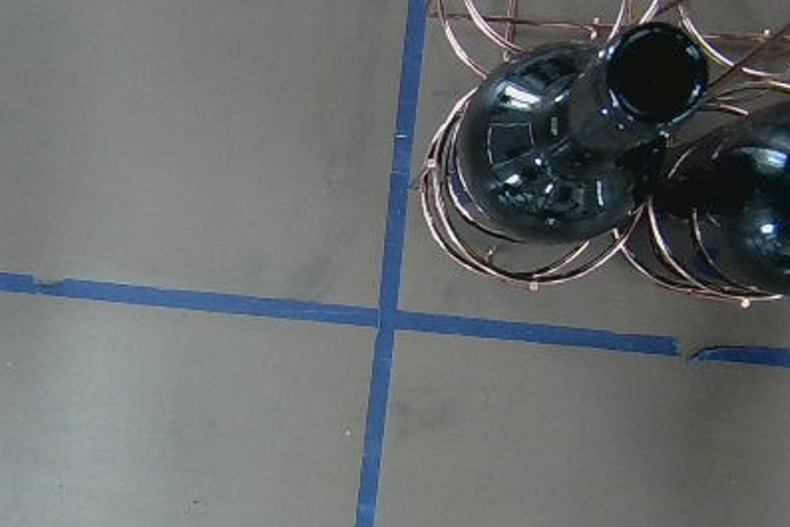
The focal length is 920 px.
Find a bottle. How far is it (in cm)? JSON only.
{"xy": [572, 187], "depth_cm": 30.8}
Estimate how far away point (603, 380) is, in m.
0.487
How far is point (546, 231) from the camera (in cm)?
32.5
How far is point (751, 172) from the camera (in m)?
0.311
